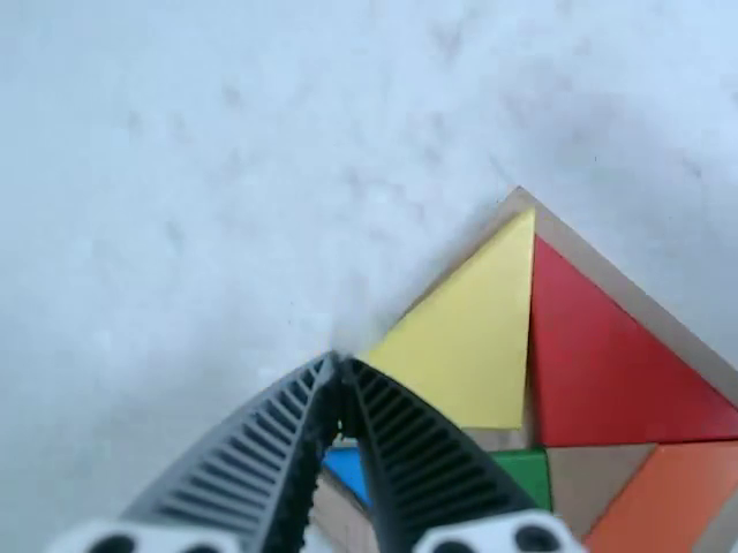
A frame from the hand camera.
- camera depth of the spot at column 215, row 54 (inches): 6.9
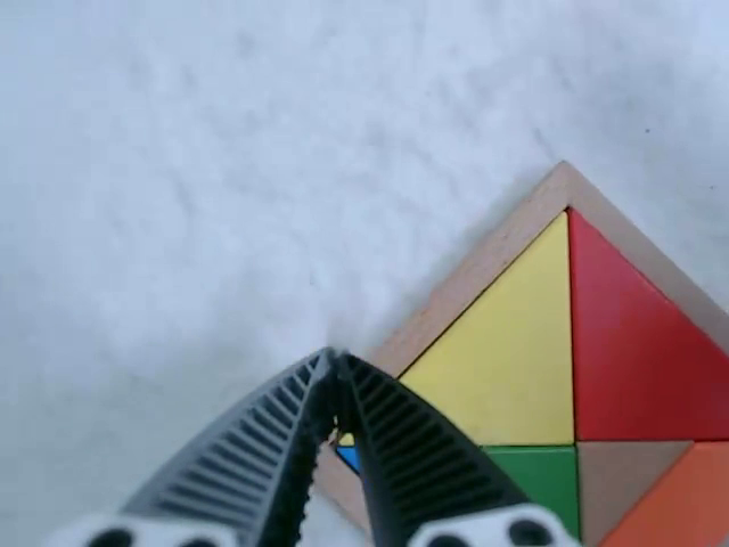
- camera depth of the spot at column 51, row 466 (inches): 6.1
